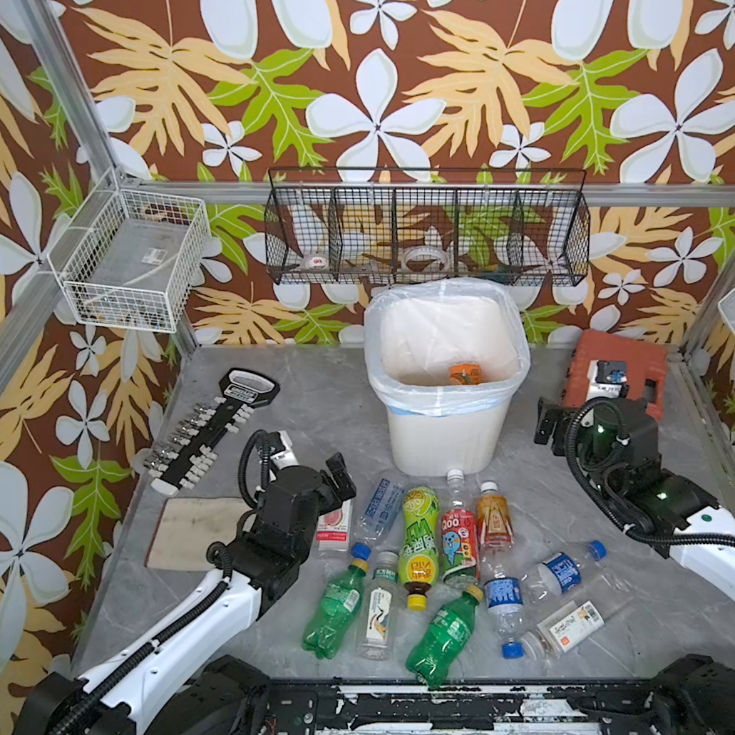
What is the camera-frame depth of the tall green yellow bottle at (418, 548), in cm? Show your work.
Opposite edges: (416, 612), (420, 485)
Real span ≈ 20.8 cm
Span in pixels = √((420 - 416)² + (612 - 485)²) = 127 px
Focal length ≈ 520 px
Depth = focal length × real span / span in pixels = 520 × 20.8 / 127 = 85.2 cm
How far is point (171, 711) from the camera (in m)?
0.553
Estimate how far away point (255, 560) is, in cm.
60.7
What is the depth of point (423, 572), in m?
0.832
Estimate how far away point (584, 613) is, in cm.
80.4
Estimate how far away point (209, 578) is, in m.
0.565
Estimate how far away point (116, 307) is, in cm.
79.3
